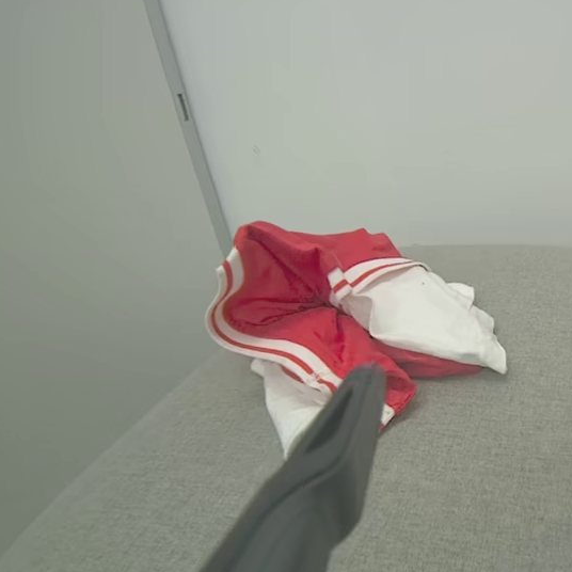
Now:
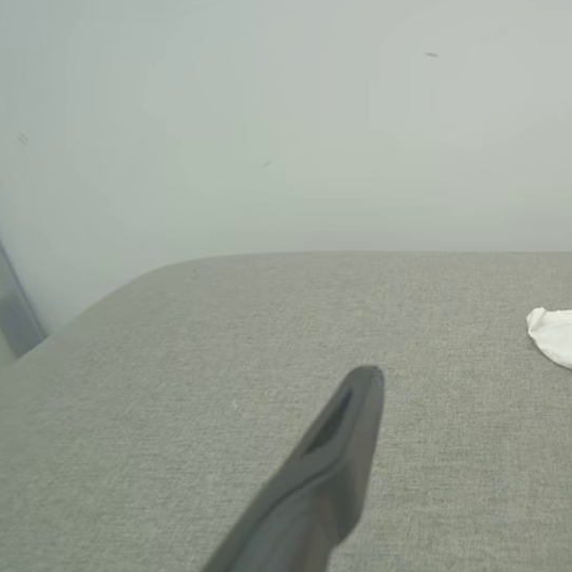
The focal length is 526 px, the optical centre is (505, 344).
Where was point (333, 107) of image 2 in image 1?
[507, 121]
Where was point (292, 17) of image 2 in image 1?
[479, 45]
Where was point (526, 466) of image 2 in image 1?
out of view
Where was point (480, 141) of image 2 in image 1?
out of view
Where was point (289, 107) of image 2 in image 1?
[469, 122]
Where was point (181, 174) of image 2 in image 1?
[376, 180]
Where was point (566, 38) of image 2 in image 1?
out of view
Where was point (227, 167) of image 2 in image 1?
[413, 174]
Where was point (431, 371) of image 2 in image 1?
out of view
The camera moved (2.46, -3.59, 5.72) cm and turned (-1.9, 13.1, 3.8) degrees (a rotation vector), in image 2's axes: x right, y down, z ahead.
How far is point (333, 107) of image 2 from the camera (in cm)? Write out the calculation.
In image 1: (507, 121)
Lens distortion: small
Corrected for the turn = (507, 121) rotated by (1.9, -13.1, -3.8) degrees = (368, 98)
Shift in x = 368 - 333 = 35 px
Pixels from centre = 368 - 505 = -137 px
Depth = (focal length * move right - pixels from centre * move ahead) / shift = (526 * 2.46 - (-137) * 5.72) / 35 = (1293.96 - (-783.64)) / 35 = 2077.6 / 35 = 59.4 cm
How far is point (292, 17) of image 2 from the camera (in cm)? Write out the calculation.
In image 1: (479, 45)
Lens distortion: too large to triangulate
Depth ≈ 54.7 cm
